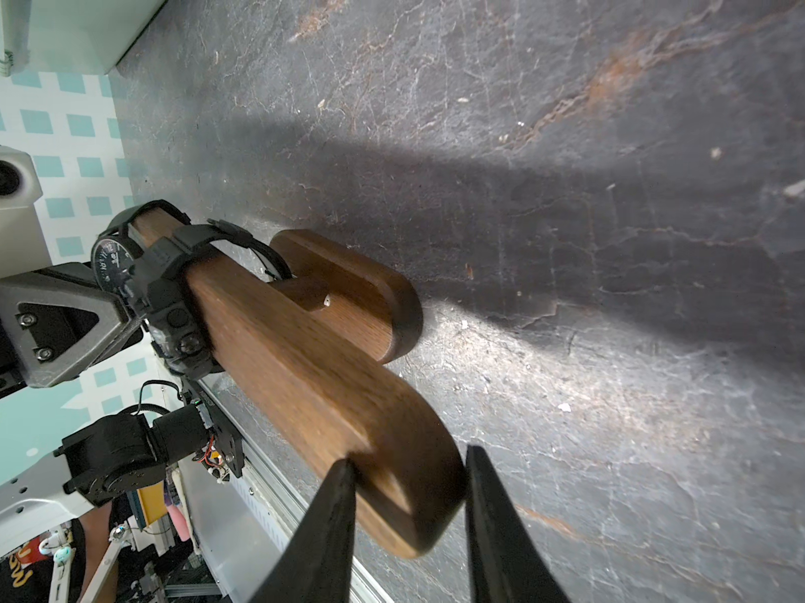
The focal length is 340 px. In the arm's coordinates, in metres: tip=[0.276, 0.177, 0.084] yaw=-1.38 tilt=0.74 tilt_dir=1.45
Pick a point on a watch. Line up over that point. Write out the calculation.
Watch: pixel (110, 260)
Spot straight below the gripper: (403, 484)
Gap right in the image ≈ -0.201 m
Gap up in the image ≈ 0.040 m
Image right, in the arm's axes = (cos(yaw), sin(yaw)) = (cos(-1.38), sin(-1.38)) = (0.190, -0.982)
Image up, in the arm's axes = (-sin(yaw), cos(yaw)) = (0.982, 0.190)
Move = gap right × image right + gap up × image up = -0.201 × (0.190, -0.982) + 0.040 × (0.982, 0.190) = (0.001, 0.205) m
New position = tip + move = (0.276, 0.177) + (0.001, 0.205) = (0.277, 0.382) m
Distance to move = √(0.001² + 0.205²) = 0.205 m
Lined up to begin with (within 0.02 m)? 0.205 ≥ 0.02, so no
